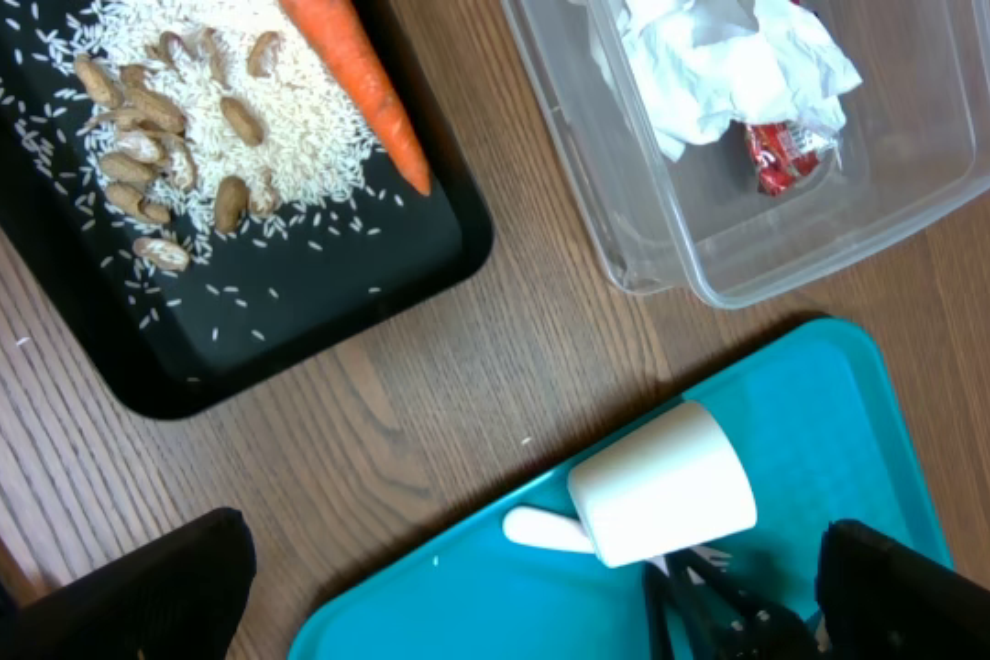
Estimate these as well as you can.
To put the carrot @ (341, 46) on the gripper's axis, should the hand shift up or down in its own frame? Up.
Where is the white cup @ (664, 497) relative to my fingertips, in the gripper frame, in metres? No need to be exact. Right 0.07 m; down 0.15 m; forward 0.18 m.
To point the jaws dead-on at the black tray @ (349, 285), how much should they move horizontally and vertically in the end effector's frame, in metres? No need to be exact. Left 0.10 m; down 0.04 m.
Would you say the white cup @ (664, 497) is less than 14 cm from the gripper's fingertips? Nope.
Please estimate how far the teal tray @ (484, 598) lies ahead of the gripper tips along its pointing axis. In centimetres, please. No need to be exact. ~18 cm.
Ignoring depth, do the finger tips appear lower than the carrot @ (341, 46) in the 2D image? Yep.
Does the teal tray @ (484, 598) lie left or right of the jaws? Left.
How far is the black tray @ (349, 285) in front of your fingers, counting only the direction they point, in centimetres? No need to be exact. ~22 cm.
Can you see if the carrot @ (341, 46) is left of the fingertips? Yep.
